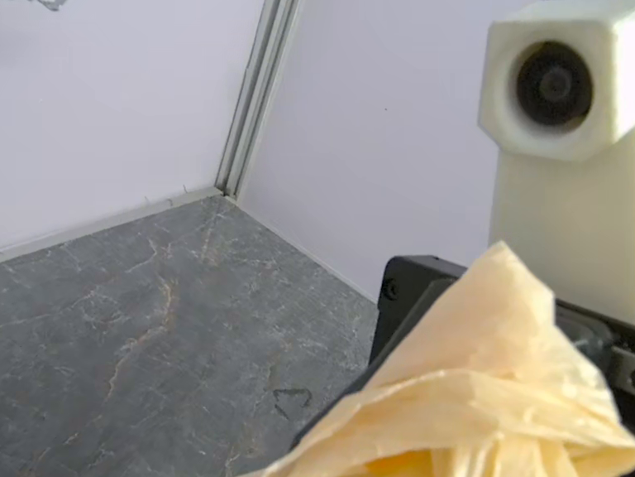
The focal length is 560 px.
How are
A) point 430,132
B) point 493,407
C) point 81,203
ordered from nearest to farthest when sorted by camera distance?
point 493,407 → point 81,203 → point 430,132

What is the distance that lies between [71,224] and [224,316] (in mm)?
217

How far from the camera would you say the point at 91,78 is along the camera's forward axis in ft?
1.877

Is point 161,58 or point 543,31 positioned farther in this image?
point 161,58

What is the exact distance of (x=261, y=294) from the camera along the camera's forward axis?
651 mm

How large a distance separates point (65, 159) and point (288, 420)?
348 mm

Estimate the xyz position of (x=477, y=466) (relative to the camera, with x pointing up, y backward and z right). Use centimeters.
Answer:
(-3.8, -9.9, 2.8)

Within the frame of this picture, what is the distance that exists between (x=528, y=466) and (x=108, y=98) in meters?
0.597

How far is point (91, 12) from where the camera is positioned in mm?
539

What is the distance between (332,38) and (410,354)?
0.697 meters

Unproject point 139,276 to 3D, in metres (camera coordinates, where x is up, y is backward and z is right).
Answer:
(-0.039, -0.590, -0.195)

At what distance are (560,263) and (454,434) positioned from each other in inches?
3.51

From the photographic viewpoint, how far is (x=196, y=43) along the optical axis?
0.688m

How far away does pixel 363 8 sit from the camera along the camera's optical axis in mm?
738

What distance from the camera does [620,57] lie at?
0.429 feet

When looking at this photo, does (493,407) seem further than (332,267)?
No

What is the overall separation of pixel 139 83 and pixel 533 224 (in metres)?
0.553

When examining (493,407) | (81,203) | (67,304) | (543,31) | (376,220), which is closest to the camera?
(493,407)

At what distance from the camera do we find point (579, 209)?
0.532 feet

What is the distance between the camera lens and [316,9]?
0.767m

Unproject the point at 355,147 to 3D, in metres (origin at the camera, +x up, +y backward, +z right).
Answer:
(0.111, -0.780, 0.048)

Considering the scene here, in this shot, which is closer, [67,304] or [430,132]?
[67,304]

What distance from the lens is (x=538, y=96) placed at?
0.148 meters
